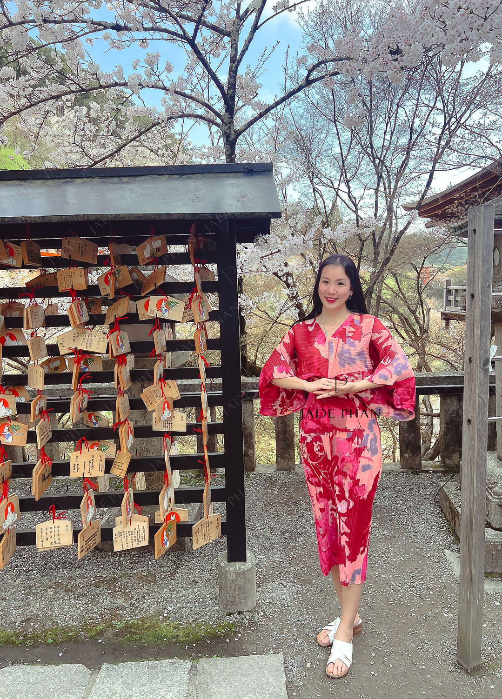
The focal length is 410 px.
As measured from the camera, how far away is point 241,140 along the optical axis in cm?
661

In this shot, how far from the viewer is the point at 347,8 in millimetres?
6042

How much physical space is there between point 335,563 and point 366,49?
4879mm

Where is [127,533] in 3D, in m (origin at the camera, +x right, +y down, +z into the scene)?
(-0.73, 1.08, 2.39)

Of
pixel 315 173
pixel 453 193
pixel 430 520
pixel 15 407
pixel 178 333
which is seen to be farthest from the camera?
pixel 178 333

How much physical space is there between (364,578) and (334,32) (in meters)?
6.98

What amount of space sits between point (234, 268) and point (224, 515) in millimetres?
2547

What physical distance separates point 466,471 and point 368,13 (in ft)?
22.3

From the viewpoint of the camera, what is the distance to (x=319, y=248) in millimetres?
6386

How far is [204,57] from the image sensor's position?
4.32 metres

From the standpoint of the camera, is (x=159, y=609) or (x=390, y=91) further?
(x=390, y=91)

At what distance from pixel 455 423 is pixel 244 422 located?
219 centimetres

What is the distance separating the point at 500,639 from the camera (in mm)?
2230

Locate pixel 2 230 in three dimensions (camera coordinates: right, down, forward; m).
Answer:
(-1.44, -0.69, 2.36)

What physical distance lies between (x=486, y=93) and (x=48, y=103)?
6.06 m

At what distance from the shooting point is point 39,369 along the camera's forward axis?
7.78 feet

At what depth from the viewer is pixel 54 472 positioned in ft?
8.57

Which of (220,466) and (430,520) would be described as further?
(430,520)

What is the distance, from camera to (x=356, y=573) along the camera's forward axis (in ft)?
7.00

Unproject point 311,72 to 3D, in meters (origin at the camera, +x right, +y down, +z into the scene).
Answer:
(0.61, -2.82, 4.13)

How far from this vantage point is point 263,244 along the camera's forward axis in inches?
221

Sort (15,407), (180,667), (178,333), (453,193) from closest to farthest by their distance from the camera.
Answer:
(180,667) → (15,407) → (453,193) → (178,333)

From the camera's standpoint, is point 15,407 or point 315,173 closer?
point 15,407
